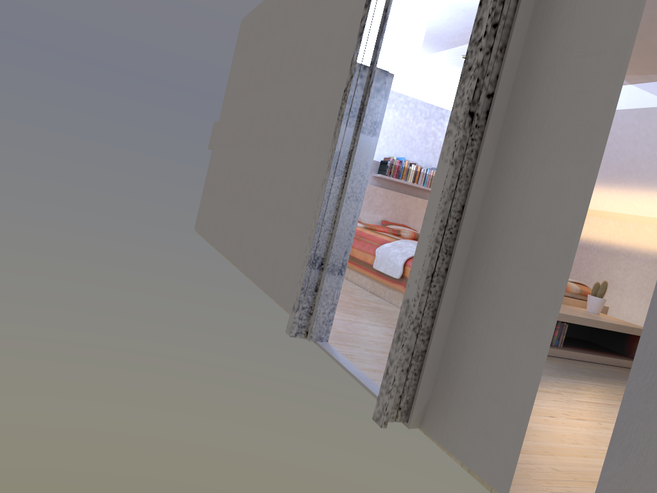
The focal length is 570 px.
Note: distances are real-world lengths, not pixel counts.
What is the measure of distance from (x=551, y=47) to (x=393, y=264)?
2825mm

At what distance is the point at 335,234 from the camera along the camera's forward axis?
8.75 feet

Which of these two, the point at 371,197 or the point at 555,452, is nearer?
the point at 555,452

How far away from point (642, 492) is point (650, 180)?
195 inches

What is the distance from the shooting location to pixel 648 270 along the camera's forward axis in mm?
5945

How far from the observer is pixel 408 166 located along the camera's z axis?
7176 millimetres

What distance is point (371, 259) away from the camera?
483 centimetres

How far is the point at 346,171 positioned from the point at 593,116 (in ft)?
4.33

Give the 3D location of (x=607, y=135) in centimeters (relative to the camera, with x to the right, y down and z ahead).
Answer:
(72, -29, 146)

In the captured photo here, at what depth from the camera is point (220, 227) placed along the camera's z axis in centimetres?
530

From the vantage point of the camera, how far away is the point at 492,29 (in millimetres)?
1802

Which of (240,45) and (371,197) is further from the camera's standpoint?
(371,197)

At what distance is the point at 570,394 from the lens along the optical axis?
9.58 ft

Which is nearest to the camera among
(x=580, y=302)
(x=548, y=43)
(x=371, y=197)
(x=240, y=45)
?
(x=548, y=43)

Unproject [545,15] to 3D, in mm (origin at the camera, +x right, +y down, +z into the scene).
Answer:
(669, -712, 1757)

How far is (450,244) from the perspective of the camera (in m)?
1.88

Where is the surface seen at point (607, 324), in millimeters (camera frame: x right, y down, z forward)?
(1977, 553, 4035)

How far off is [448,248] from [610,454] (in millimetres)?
768

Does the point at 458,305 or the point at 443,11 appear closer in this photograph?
the point at 458,305

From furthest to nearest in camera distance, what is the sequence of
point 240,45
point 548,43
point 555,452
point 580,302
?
1. point 240,45
2. point 580,302
3. point 555,452
4. point 548,43

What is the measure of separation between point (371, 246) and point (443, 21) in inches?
79.1

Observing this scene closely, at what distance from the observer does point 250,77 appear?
5352 millimetres

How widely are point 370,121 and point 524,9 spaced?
95cm
